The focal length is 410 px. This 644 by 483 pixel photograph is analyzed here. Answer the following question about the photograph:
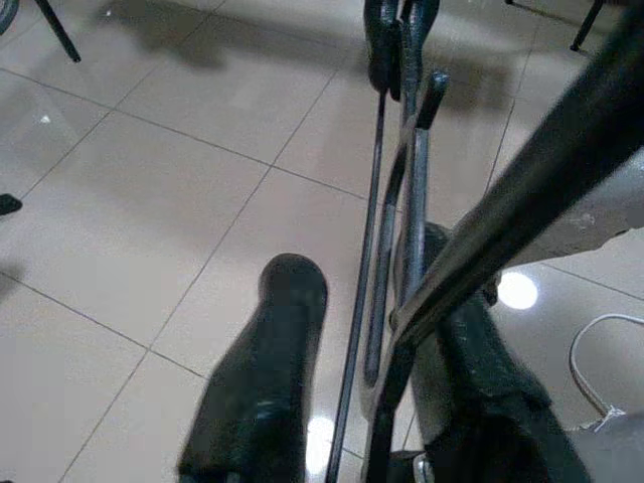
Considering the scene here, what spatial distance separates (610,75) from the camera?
1.87 inches

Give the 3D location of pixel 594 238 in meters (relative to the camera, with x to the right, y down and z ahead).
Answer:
(0.262, -0.006, 0.393)

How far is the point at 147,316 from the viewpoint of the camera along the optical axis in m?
0.915

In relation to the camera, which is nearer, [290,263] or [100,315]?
[290,263]

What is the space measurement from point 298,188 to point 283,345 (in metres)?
1.030

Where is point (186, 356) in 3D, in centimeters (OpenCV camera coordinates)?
(-29.3, 23.9, 87.6)

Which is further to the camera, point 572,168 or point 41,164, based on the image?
point 41,164

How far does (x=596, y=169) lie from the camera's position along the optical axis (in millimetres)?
52

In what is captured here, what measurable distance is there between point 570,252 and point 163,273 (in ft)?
2.736

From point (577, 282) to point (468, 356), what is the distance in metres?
1.054

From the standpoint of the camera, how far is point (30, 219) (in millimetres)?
1033

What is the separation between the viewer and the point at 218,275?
0.959 metres

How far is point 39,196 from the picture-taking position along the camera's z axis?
106.6 cm

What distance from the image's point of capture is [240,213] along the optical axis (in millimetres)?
1042

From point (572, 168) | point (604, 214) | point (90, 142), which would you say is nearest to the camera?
point (572, 168)

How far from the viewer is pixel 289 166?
112.1cm

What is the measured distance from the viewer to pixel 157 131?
1.179 metres

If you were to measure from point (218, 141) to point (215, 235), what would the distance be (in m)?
0.315

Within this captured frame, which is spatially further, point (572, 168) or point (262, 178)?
point (262, 178)

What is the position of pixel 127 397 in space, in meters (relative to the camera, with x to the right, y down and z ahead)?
(-0.403, 0.314, 0.838)

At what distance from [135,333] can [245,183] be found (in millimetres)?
454

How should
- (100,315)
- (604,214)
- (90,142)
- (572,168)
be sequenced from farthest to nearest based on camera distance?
(90,142) > (100,315) > (604,214) > (572,168)

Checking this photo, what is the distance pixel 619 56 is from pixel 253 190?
106.2 cm
